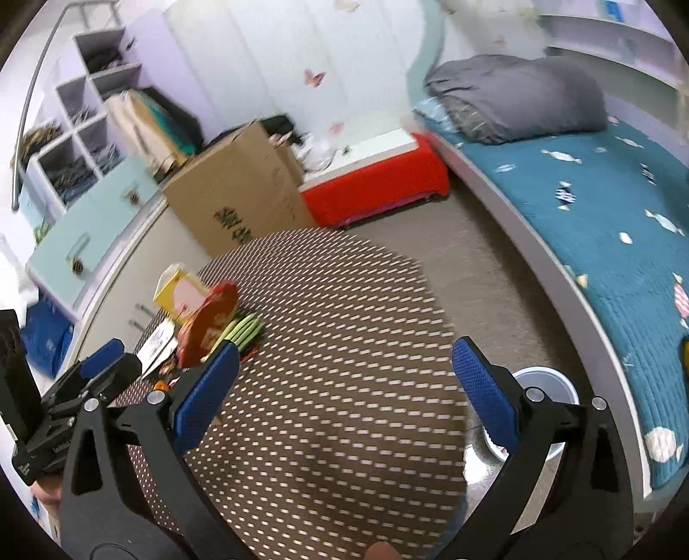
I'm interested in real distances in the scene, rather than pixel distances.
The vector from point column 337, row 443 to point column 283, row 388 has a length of 8.0 cm.
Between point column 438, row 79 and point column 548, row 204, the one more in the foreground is point column 548, row 204.
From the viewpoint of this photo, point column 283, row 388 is 23.3 cm away.
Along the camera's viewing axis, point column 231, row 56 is 106.1 cm out.
